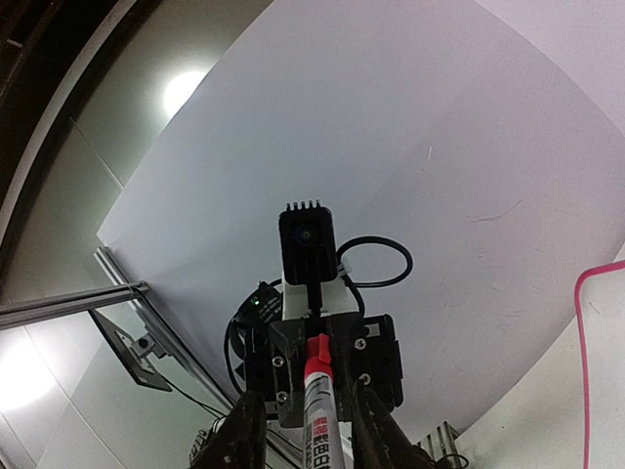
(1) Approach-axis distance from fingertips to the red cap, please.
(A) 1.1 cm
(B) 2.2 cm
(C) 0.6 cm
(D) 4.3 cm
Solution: (D)
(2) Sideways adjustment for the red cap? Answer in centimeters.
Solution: 0.3 cm to the right
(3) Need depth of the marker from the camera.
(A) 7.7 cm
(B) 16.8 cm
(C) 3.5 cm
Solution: (A)
